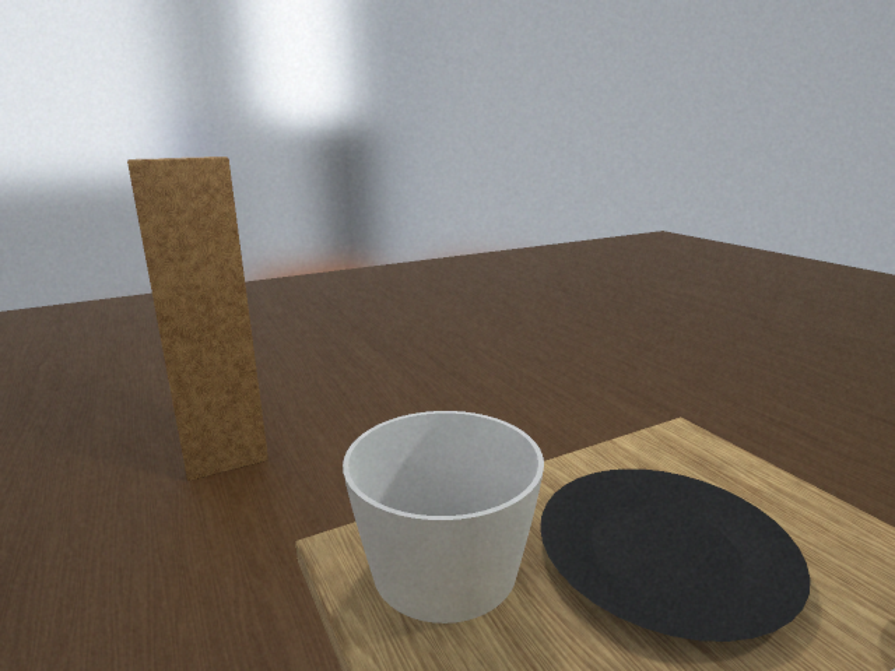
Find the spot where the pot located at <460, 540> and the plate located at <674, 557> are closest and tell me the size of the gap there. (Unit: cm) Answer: 2.4
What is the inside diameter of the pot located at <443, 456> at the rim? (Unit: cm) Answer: 16.9
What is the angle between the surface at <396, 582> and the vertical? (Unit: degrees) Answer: 10
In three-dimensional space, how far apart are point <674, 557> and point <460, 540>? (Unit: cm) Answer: 24.9
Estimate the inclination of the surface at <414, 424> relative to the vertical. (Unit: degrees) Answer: 8
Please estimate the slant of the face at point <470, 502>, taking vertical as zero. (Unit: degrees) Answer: 10
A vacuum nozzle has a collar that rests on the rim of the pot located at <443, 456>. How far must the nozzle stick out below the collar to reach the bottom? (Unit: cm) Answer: 11.7
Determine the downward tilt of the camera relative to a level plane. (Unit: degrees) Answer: 20
